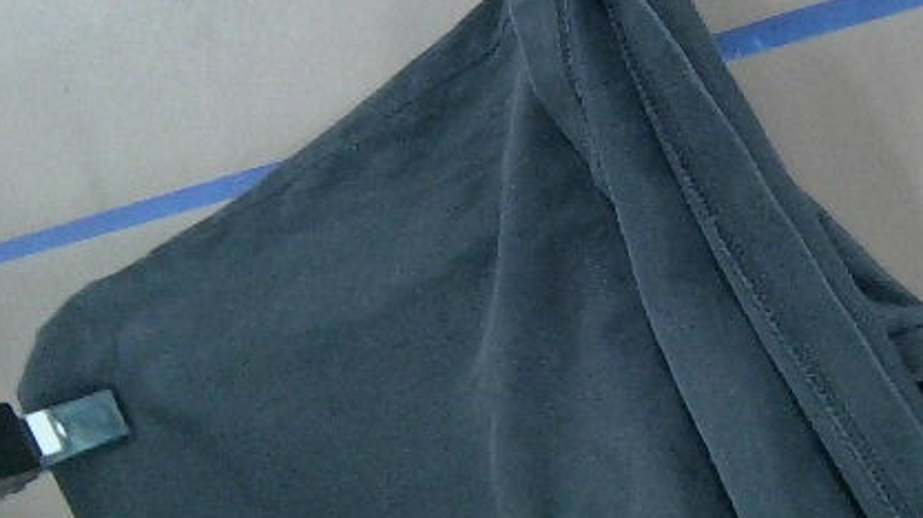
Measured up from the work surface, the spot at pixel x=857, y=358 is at 1.3 inches.
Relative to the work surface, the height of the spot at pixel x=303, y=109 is 0.0 inches.
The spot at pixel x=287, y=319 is 0.6 inches above the work surface.
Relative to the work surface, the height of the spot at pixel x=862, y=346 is 1.3 inches.
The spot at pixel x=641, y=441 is 1.0 inches above the work surface.
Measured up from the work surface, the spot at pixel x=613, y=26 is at 1.1 inches.
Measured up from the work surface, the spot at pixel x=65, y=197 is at 0.0 inches.
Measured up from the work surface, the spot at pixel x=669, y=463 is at 1.0 inches.
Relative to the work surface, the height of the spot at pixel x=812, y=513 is 1.4 inches.
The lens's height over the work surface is 13.1 inches.
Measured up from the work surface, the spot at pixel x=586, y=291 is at 0.8 inches.
